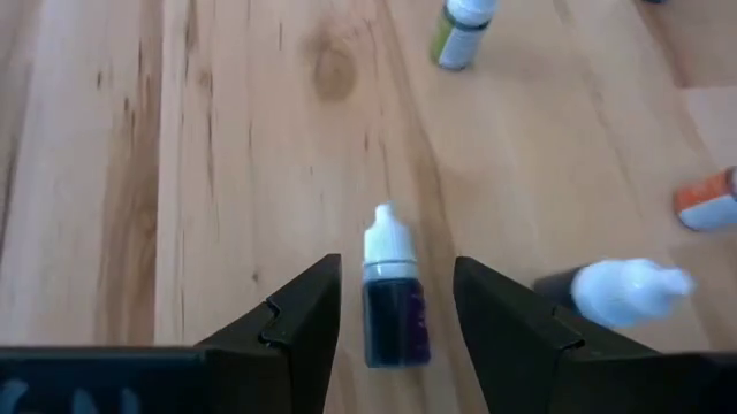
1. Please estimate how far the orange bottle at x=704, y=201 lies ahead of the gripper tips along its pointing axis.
Approx. 3.1 cm.
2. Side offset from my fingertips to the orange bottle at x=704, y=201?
About 11.0 cm to the right.
